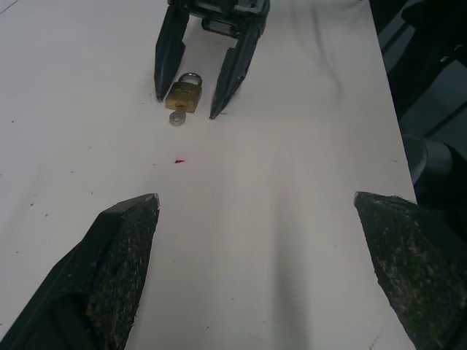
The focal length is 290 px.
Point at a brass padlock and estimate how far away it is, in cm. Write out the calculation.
Pixel: (184, 95)
Edges: (171, 86), (199, 97)
Apparent size = sqrt((199 - 171)^2 + (97 - 86)^2) = 30 px
Real size ≈ 2.4 cm
Distance from the camera = focal length * real size / apparent size = 290 * 2.4 / 30 = 23.2 cm
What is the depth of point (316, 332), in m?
0.146
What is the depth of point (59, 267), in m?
0.063
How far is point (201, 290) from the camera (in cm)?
15.1
